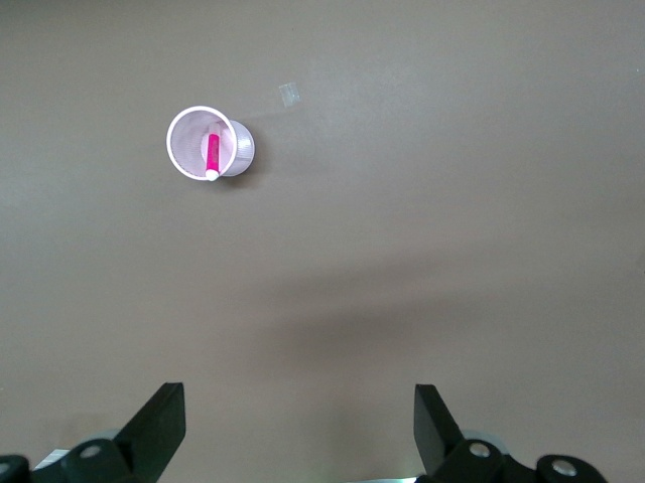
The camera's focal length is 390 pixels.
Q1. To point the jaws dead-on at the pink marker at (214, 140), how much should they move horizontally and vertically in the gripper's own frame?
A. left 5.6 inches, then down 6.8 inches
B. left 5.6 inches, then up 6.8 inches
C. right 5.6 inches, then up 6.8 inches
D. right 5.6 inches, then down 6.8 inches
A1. B

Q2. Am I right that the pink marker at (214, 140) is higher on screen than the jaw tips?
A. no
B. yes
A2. B

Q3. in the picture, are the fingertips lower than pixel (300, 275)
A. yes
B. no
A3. A

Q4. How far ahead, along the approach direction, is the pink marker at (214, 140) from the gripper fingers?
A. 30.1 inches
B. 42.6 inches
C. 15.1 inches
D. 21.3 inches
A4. C

